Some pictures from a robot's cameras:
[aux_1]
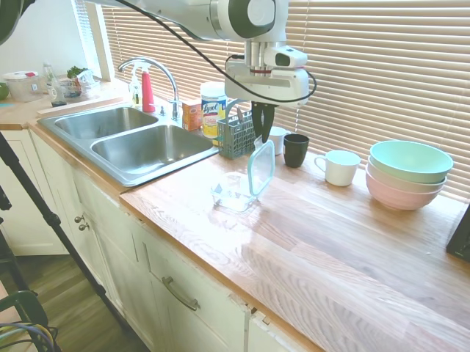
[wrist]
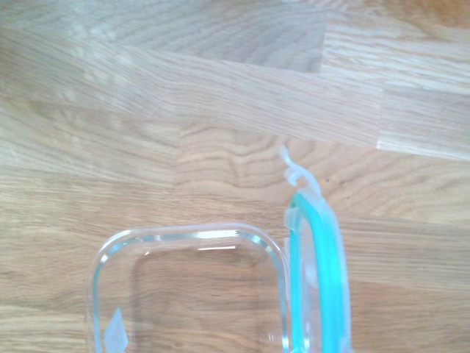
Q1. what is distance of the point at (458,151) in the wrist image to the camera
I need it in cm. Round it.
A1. 34 centimeters.

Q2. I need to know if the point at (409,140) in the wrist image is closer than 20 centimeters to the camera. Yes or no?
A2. No.

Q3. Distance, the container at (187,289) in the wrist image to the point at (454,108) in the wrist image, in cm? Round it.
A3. 25 centimeters.

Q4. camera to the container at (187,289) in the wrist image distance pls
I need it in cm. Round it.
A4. 33 centimeters.

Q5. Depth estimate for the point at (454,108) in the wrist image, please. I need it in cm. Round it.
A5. 34 centimeters.

